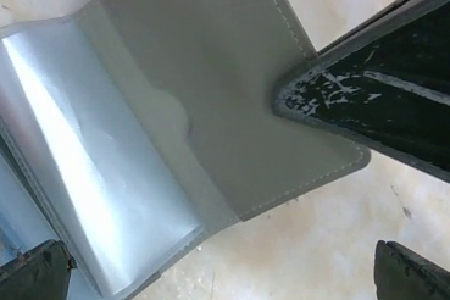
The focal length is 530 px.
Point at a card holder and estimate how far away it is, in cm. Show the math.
Pixel: (101, 131)
Endpoints: (45, 21), (183, 253)
Span in pixels = √((183 − 45)² + (253 − 21)²) = 270 px
True span ≈ 10.0 cm
Distance = focal length × true span / span in pixels = 530 × 10.0 / 270 = 19.6 cm
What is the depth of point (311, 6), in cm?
27.0
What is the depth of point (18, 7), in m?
0.197
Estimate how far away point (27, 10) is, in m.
0.199
